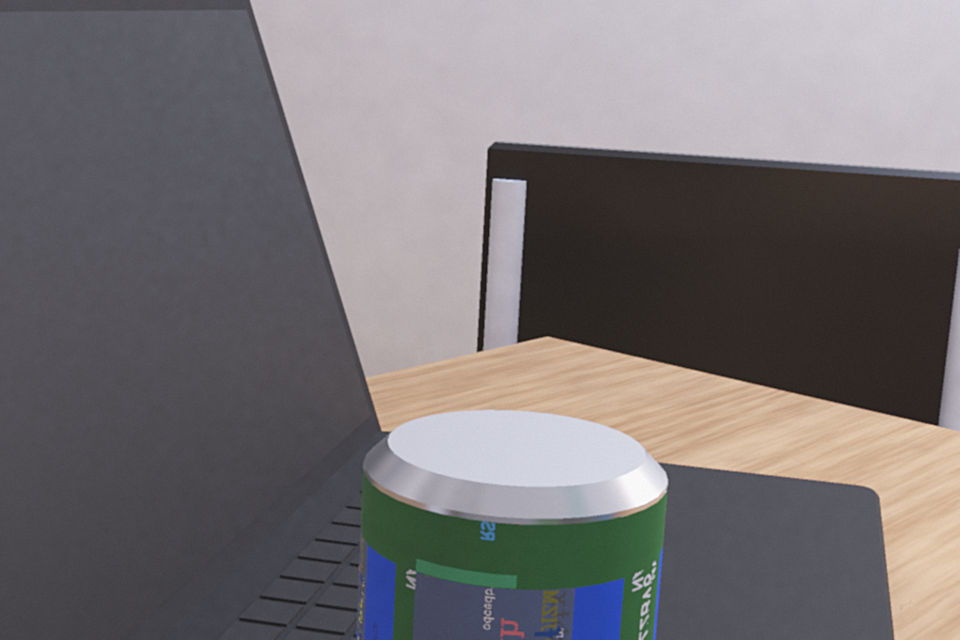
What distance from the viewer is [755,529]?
0.598 m

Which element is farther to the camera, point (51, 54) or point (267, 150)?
point (267, 150)

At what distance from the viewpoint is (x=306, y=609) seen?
19.68 inches

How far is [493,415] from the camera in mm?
287

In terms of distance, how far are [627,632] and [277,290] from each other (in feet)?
1.279

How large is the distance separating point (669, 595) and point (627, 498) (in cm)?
28.6

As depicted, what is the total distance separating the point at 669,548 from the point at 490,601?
13.19 inches

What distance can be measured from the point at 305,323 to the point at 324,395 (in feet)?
0.102

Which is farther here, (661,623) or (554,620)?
(661,623)

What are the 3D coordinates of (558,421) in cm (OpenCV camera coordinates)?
(1.5, 1.9, 28.6)

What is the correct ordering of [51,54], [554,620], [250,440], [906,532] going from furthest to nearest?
[906,532] > [250,440] > [51,54] > [554,620]

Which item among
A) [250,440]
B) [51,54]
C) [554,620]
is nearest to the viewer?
[554,620]

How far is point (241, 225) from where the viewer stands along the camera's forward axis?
0.608 metres

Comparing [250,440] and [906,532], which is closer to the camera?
[250,440]

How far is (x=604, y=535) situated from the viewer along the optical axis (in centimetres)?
24.9

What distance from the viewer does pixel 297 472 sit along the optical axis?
0.601 meters

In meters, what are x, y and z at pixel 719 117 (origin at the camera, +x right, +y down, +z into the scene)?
(0.354, -0.299, 2.280)

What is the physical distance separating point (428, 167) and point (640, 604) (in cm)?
211.9

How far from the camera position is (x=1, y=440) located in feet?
1.367

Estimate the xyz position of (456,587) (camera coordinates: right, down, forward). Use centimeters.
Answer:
(-0.4, 4.3, 24.8)

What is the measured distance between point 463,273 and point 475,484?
2137 mm

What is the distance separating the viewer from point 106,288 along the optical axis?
1.615ft

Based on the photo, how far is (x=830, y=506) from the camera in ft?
2.069
